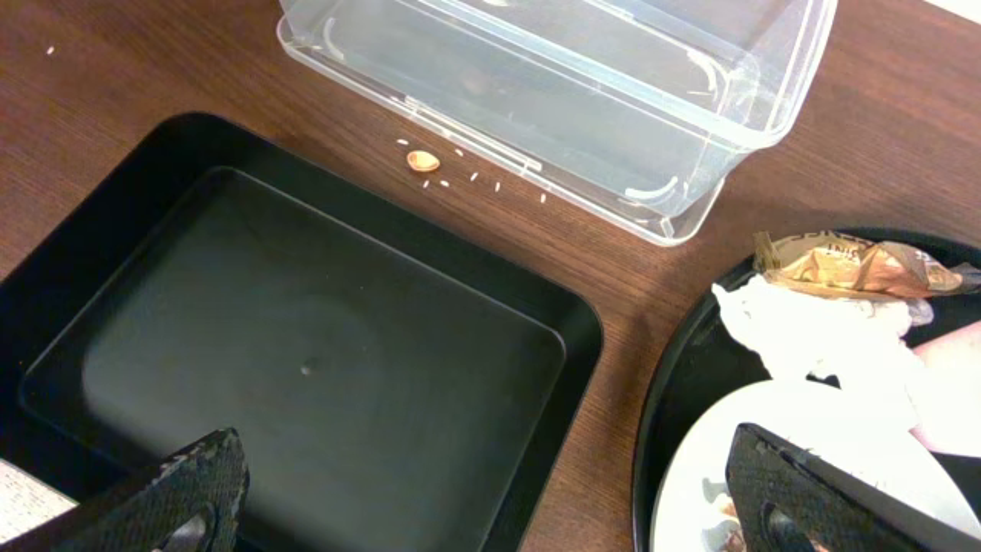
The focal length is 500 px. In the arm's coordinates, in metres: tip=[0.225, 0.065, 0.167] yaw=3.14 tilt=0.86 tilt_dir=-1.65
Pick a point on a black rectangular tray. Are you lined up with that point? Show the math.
Black rectangular tray: at (239, 298)
Where the gripper would land, going straight down: (457, 474)
Gap right in the picture ~ -0.126 m
Gap up in the picture ~ 0.091 m
Picture right, in the arm's axes = (cos(yaw), sin(yaw)) = (cos(3.14), sin(3.14)) = (-1.000, 0.002)
Picture up, in the arm's axes = (-sin(yaw), cos(yaw)) = (-0.002, -1.000)
Move = gap right * picture right + gap up * picture up = -0.126 * (-1.000, 0.002) + 0.091 * (-0.002, -1.000) = (0.126, -0.091) m
New position = tip + move = (0.225, 0.065) + (0.126, -0.091) = (0.351, -0.026) m
Length of the move = sqrt(0.126**2 + (-0.091)**2) = 0.155 m
Lined up (within 0.02 m)? 0.155 >= 0.02, so no
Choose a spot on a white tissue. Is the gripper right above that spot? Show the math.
White tissue: at (816, 336)
Where the gripper would land, going straight down: (457, 474)
Gap right in the picture ~ 0.195 m
Gap up in the picture ~ 0.072 m
Picture right, in the arm's axes = (cos(yaw), sin(yaw)) = (cos(3.14), sin(3.14)) = (-1.000, 0.002)
Picture up, in the arm's axes = (-sin(yaw), cos(yaw)) = (-0.002, -1.000)
Move = gap right * picture right + gap up * picture up = 0.195 * (-1.000, 0.002) + 0.072 * (-0.002, -1.000) = (-0.195, -0.072) m
New position = tip + move = (0.225, 0.065) + (-0.195, -0.072) = (0.030, -0.007) m
Length of the move = sqrt((-0.195)**2 + (-0.072)**2) = 0.208 m
Lined up (within 0.02 m)? 0.208 >= 0.02, so no
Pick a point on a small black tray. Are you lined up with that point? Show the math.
Small black tray: at (707, 367)
Where the gripper would land, going straight down: (457, 474)
Gap right in the picture ~ 0.144 m
Gap up in the picture ~ 0.060 m
Picture right, in the arm's axes = (cos(yaw), sin(yaw)) = (cos(3.14), sin(3.14)) = (-1.000, 0.002)
Picture up, in the arm's axes = (-sin(yaw), cos(yaw)) = (-0.002, -1.000)
Move = gap right * picture right + gap up * picture up = 0.144 * (-1.000, 0.002) + 0.060 * (-0.002, -1.000) = (-0.144, -0.060) m
New position = tip + move = (0.225, 0.065) + (-0.144, -0.060) = (0.081, 0.005) m
Length of the move = sqrt((-0.144)**2 + (-0.060)**2) = 0.156 m
Lined up (within 0.02 m)? 0.156 >= 0.02, so no
